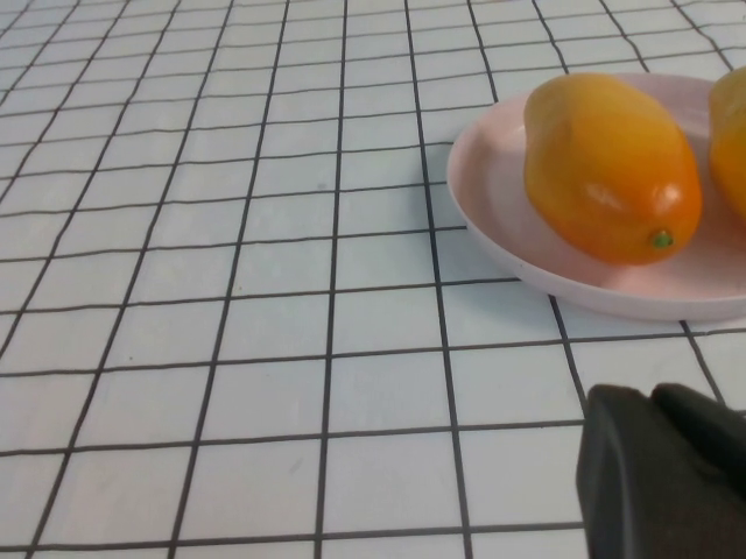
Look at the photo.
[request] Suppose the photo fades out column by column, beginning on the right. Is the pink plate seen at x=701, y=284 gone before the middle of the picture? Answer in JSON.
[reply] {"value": "yes"}
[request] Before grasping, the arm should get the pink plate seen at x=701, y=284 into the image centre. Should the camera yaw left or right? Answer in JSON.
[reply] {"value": "right"}
